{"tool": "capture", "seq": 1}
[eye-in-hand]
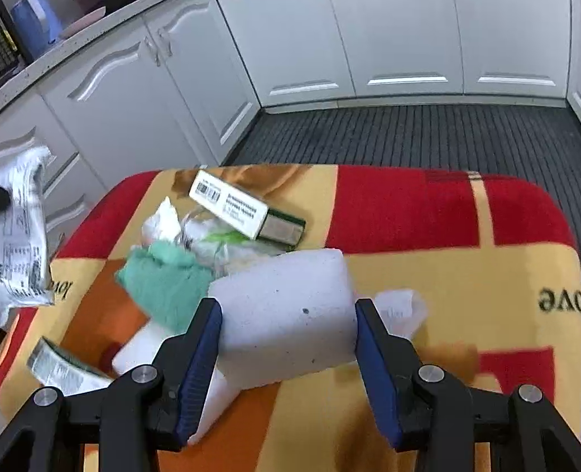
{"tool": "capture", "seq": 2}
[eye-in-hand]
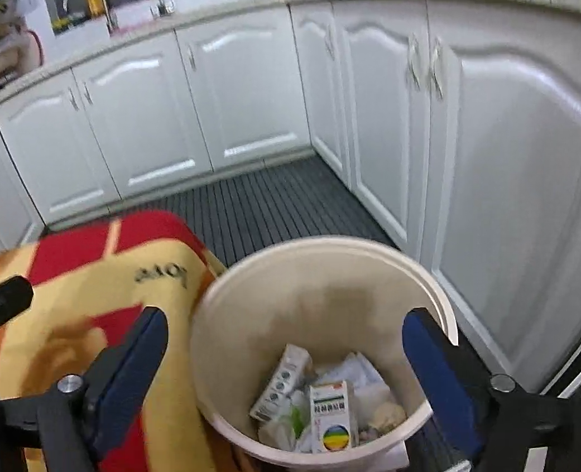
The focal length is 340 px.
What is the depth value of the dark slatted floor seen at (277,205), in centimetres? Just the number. 130.5
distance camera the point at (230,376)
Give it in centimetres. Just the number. 39.1
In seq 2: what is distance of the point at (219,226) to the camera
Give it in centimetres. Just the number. 125.6
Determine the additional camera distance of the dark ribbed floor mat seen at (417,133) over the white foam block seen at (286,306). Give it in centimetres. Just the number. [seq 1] 106.1
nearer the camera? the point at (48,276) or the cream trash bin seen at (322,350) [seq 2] point at (48,276)
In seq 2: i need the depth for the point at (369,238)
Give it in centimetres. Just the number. 107.0
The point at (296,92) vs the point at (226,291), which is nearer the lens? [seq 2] point at (226,291)
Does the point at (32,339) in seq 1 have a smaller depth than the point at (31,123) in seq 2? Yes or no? yes
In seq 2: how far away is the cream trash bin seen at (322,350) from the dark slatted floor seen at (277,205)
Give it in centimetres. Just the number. 85.6
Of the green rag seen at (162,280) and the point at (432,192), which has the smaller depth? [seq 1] green rag seen at (162,280)
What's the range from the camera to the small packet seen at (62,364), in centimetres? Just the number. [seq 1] 20.7
